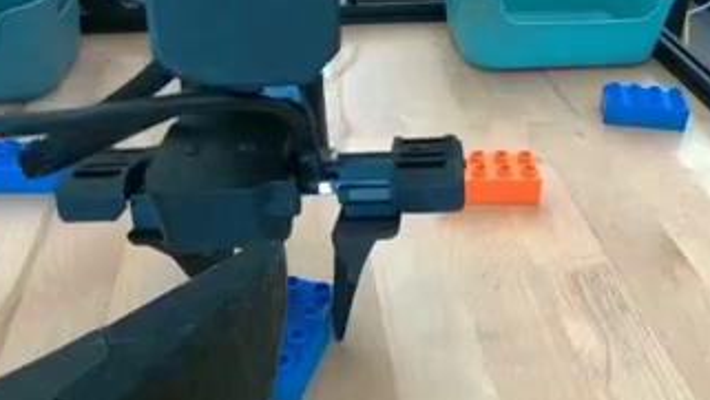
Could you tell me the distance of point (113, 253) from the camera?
0.42m

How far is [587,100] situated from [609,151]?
0.251ft

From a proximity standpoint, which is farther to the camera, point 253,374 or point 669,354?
point 669,354

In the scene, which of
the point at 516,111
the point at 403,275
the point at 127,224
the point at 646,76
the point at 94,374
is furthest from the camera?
the point at 646,76

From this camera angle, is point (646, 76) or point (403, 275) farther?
point (646, 76)

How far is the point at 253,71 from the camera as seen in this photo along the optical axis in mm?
242

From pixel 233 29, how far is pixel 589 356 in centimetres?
23.3

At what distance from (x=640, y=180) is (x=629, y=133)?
61 millimetres

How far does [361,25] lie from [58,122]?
1.474ft

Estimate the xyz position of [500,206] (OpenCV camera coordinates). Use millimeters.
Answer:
(92, 4, 445)

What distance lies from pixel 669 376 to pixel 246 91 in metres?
0.24

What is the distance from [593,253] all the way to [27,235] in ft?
1.07

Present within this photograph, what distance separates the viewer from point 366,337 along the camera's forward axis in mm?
362

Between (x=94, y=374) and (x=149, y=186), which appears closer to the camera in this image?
(x=94, y=374)

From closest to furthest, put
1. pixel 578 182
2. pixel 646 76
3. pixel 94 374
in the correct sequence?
pixel 94 374
pixel 578 182
pixel 646 76

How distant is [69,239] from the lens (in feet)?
1.40

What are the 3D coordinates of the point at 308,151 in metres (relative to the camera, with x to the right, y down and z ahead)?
(-0.018, -0.020, 0.296)

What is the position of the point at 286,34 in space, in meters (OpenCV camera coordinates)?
(-0.022, -0.055, 0.237)

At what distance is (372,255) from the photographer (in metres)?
0.41

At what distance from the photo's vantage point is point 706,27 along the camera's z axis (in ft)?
9.18

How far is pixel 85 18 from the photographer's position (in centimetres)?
65.5

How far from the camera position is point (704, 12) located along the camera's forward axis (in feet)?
9.61

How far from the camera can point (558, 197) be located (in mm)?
453
